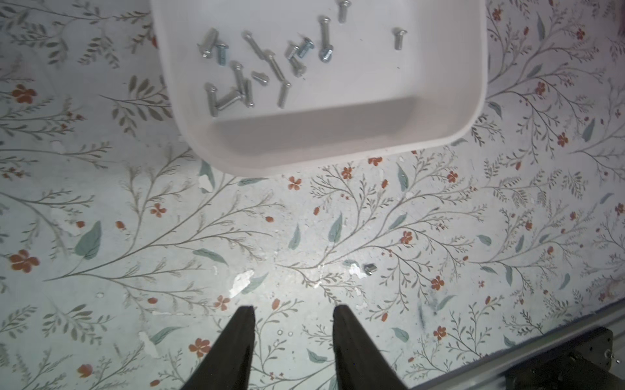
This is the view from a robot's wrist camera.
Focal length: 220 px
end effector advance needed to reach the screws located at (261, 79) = 16.0 centimetres.
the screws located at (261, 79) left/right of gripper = Left.
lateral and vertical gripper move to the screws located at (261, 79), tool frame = 3.3 centimetres left, 8.6 centimetres up.
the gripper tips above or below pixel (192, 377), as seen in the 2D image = Above.
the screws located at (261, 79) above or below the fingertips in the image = Above.
